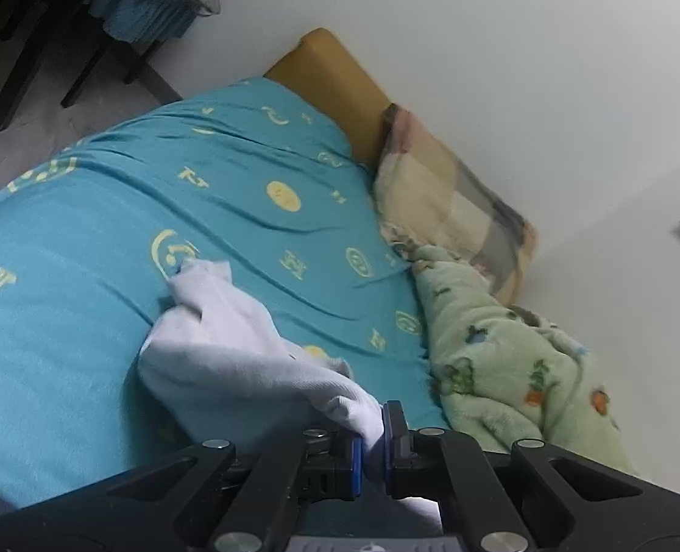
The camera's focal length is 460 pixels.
<question>distance camera the surface at (269, 292)</question>
<answer>55.1 cm</answer>
<question>From where the camera stands, is the dark table at (58, 22) or the checked pillow at (461, 208) closer?</question>
<answer>the dark table</answer>
<question>How far away does the teal bed sheet at (65, 256) sit from the point where this was shot?</question>
<answer>34.6 cm</answer>
<question>Which has the lower depth value, the surface at (84, 104) or the green fleece blanket at (510, 372)?</question>
<answer>the green fleece blanket at (510, 372)</answer>
<question>From the camera's point of view, is the surface at (331, 322) or the surface at (624, 486) farther away?</question>
<answer>the surface at (331, 322)</answer>
<question>How far off is the surface at (527, 415) from whoever took this picture?</question>
<answer>76.0 cm</answer>
<question>Of the two, the surface at (116, 133) and the surface at (360, 312), which one is farther back?</question>
<answer>the surface at (360, 312)</answer>
